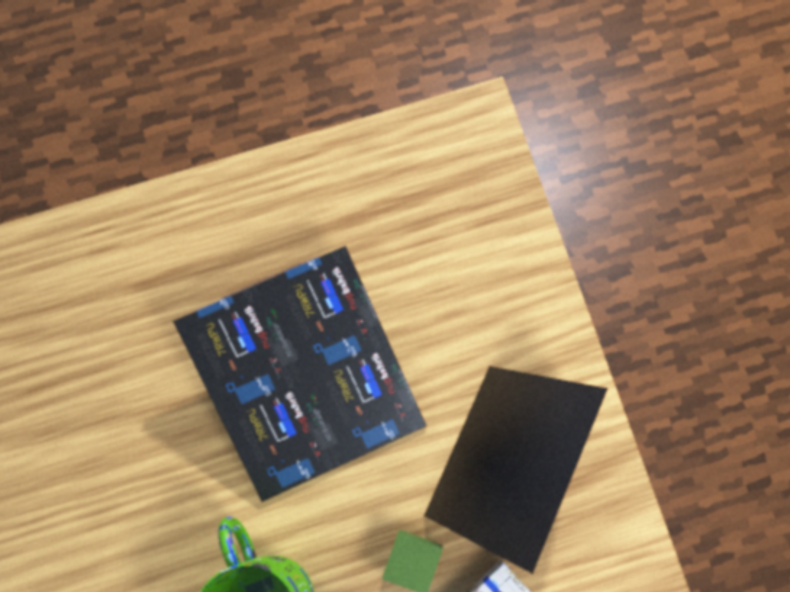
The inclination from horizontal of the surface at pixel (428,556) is 0°.
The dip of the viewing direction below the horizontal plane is 75°.
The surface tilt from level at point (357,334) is 17°.
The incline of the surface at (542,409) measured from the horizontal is 54°.
